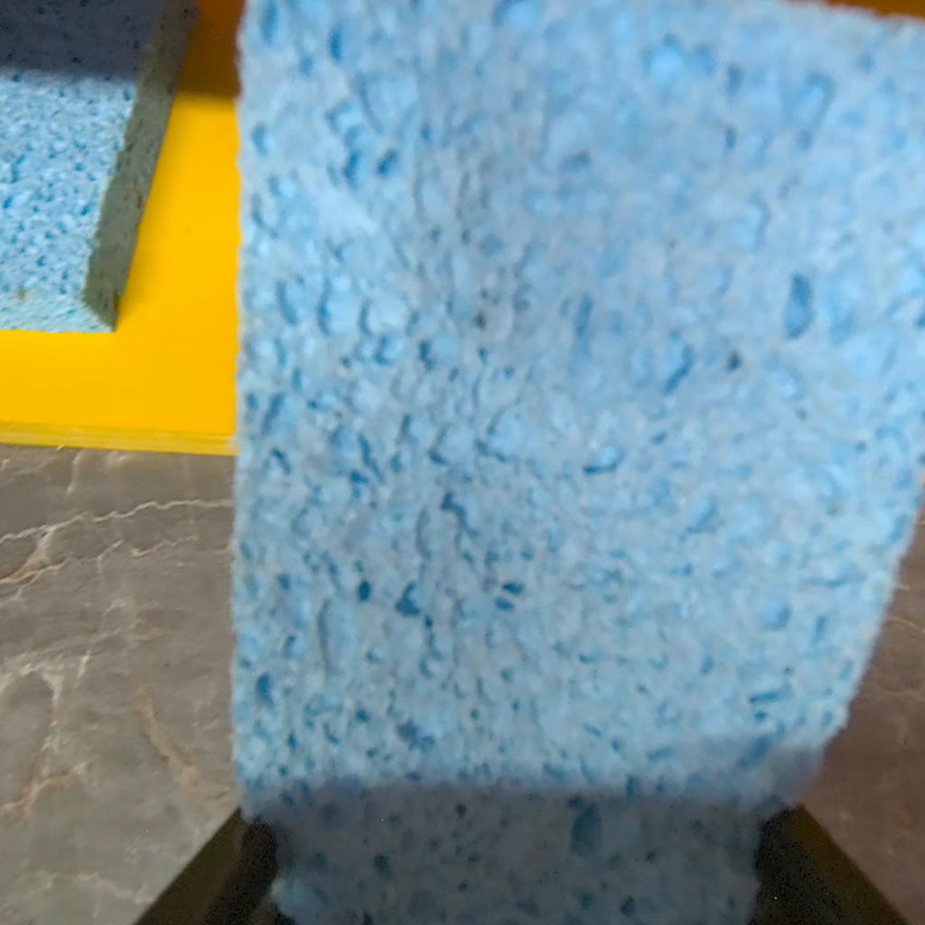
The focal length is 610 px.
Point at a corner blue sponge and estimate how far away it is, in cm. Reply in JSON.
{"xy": [629, 217], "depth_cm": 5.3}
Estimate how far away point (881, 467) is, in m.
0.06
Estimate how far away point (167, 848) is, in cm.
13.0
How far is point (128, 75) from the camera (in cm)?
16.9
